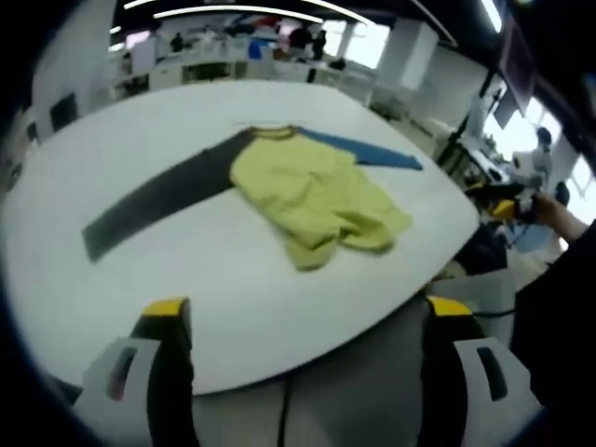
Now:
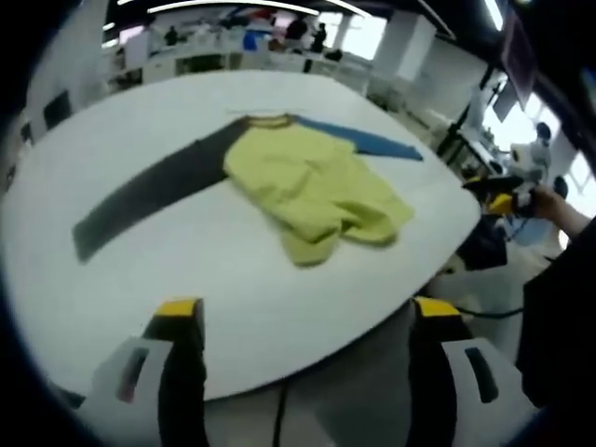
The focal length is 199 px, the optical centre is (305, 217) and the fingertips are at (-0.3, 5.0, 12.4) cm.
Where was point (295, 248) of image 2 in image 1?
[297, 254]
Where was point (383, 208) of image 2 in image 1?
[381, 217]
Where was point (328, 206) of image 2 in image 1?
[328, 215]
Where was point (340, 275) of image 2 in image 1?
[338, 279]
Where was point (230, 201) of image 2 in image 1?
[236, 209]
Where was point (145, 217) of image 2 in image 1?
[154, 222]
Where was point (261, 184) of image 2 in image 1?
[265, 194]
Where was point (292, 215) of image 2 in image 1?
[294, 223]
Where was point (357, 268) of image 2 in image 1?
[354, 273]
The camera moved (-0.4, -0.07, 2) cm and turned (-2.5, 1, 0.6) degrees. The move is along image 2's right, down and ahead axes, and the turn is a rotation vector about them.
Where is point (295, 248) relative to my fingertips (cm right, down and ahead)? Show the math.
In image 1: (297, 254)
Lens distortion: small
Corrected for the turn = (297, 254) rotated by (2.5, -1, -0.6) degrees = (294, 245)
Disparity in y = 245 - 248 = -3 px, too small to triangulate
Depth ≈ 25.7 cm
Right of the camera = (x - centre x) * depth / focal length = (295 - 305) * 25.7 / 199 = -1.3 cm
Down from the camera = (y - centre y) * depth / focal length = (248 - 217) * 25.7 / 199 = 4.0 cm
From the fingertips = (right, down, depth) - fingertips = (-1.3, 4.0, 25.7) - (-0.3, 5.0, 12.4) = (-1.0, -1.0, 13.3) cm
Would the fingertips close on that exact spot? no
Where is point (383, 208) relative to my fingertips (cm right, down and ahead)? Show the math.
In image 1: (381, 217)
Lens distortion: small
Corrected for the turn = (381, 217) rotated by (2.5, -1, -0.6) degrees = (377, 208)
Disparity in x = 377 - 383 = -6 px, too small to triangulate
Depth ≈ 30.4 cm
Right of the camera ≈ 12.5 cm
Down from the camera ≈ -1.5 cm
From the fingertips = (right, down, depth) - fingertips = (12.5, -1.5, 30.4) - (-0.3, 5.0, 12.4) = (12.8, -6.5, 18.0) cm
Would the fingertips close on that exact spot? no
